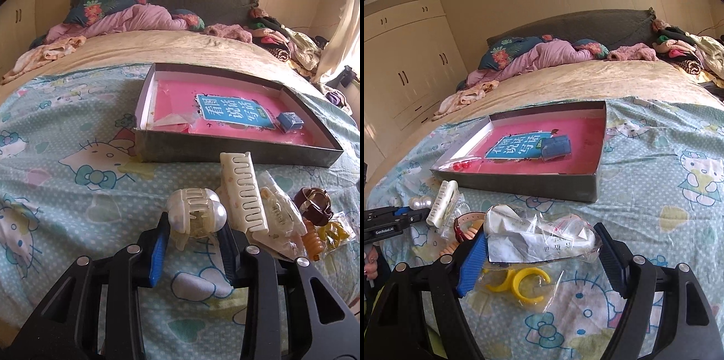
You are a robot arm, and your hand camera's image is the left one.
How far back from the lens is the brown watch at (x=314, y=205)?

12.0 cm

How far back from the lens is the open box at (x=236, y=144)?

15.1 cm

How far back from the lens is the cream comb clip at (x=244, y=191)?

12.7 cm

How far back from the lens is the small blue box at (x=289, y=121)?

21.1 cm

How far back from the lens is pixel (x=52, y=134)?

18.3 cm

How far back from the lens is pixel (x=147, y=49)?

46.2 cm

